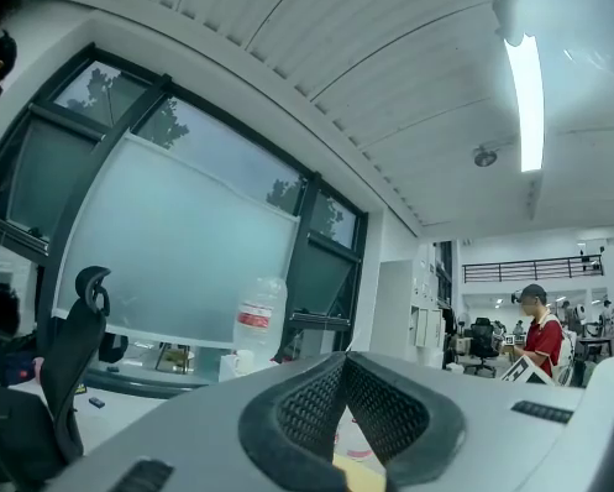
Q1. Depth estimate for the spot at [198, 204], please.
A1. around 131 centimeters

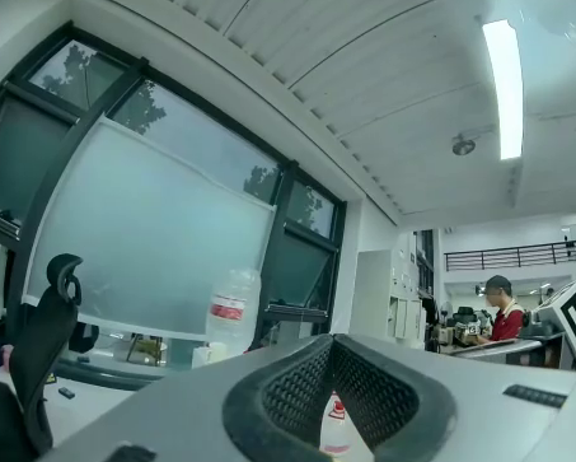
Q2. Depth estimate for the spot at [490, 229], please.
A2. around 386 centimeters

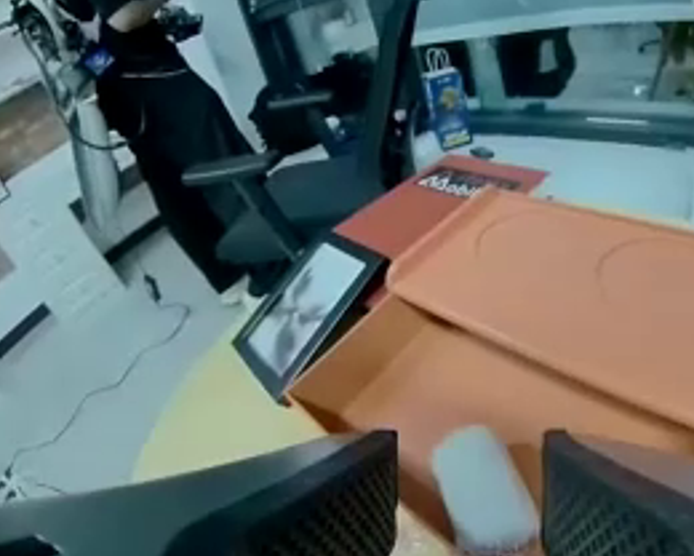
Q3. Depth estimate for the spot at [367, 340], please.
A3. around 31 centimeters

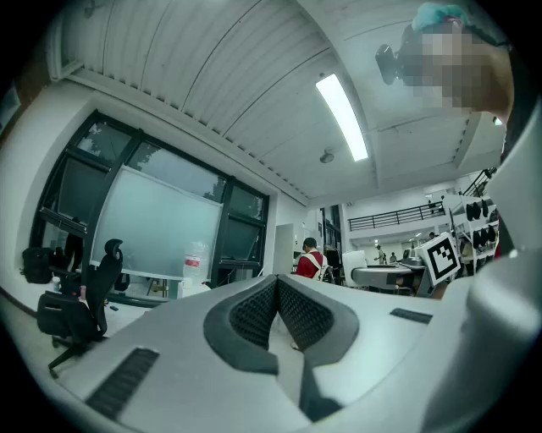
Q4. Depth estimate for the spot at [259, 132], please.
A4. around 166 centimeters

